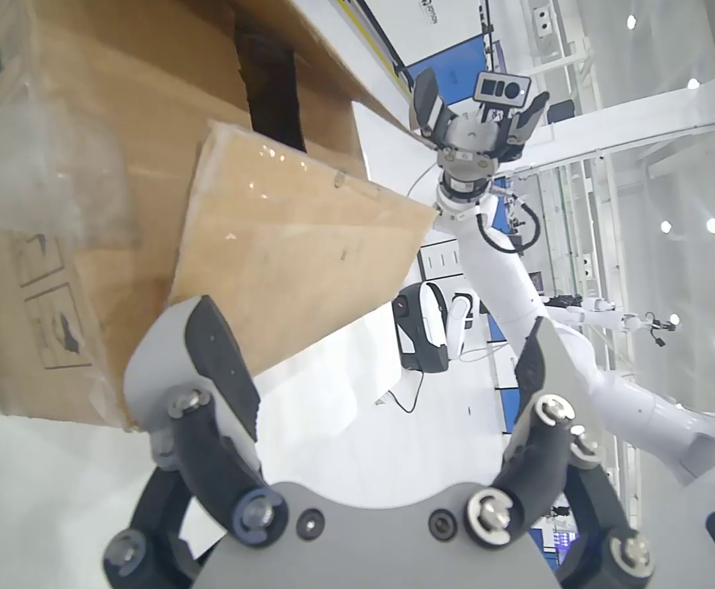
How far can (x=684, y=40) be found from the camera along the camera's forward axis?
4.34 m

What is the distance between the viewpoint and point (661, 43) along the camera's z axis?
483.0 cm

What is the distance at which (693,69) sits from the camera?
431.2 centimetres

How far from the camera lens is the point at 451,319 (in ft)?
7.71

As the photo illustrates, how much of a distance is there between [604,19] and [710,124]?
9.822 ft

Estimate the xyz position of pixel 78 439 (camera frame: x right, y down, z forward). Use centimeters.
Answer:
(-20.5, 10.6, 22.7)

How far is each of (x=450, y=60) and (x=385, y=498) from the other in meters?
4.44

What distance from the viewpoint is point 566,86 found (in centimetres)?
610.3

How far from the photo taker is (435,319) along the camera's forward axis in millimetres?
2345

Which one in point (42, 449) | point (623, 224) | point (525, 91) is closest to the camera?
point (42, 449)

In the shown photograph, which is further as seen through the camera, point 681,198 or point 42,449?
point 681,198

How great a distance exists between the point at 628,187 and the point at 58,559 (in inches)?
346.26

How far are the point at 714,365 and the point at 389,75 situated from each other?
24.157 ft

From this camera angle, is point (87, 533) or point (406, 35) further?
point (406, 35)

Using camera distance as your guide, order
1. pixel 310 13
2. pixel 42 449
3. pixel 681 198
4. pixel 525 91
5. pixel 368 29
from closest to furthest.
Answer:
pixel 42 449 → pixel 525 91 → pixel 310 13 → pixel 368 29 → pixel 681 198

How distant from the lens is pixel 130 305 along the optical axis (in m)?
0.13

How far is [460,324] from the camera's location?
92.04 inches

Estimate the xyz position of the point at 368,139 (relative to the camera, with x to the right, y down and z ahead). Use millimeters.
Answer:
(87, -1276, 2596)

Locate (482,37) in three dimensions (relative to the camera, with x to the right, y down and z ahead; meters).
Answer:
(1.313, -2.756, 3.223)

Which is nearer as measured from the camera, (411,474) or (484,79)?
(484,79)

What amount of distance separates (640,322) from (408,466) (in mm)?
1803

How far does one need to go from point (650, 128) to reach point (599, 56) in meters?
1.99

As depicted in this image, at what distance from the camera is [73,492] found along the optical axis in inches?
8.52
